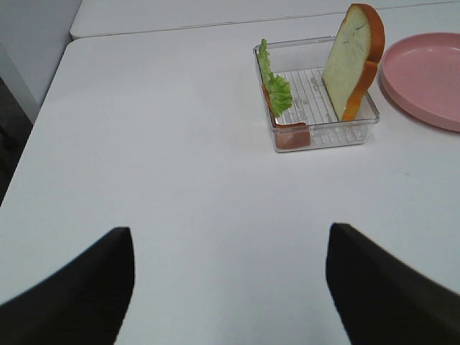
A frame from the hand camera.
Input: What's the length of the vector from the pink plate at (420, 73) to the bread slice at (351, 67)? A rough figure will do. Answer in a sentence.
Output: The distance is about 164 mm.
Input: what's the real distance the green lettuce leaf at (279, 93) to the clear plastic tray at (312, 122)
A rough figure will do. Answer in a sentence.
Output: They're about 62 mm apart.
